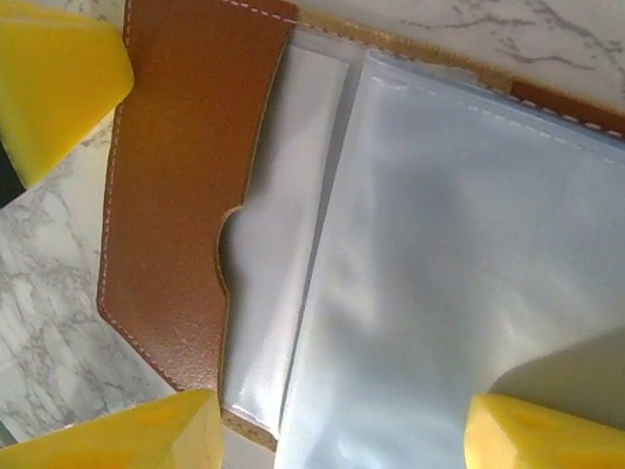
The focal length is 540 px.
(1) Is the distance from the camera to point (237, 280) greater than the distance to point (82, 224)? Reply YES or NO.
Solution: NO
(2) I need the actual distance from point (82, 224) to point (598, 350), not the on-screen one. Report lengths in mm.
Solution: Point (598, 350) lies at a distance from point (82, 224) of about 164mm.
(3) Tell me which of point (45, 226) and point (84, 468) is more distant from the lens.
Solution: Out of point (45, 226) and point (84, 468), the one further from the camera is point (45, 226).
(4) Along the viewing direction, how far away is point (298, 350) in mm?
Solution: Relative to the camera, point (298, 350) sits at a depth of 121mm.
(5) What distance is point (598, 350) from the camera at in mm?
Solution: The estimated depth of point (598, 350) from the camera is 79mm.
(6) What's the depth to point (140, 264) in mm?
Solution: The distance between the lens and point (140, 264) is 152mm.
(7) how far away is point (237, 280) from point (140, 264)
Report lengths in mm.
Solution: As the crow flies, point (140, 264) to point (237, 280) is 37mm.
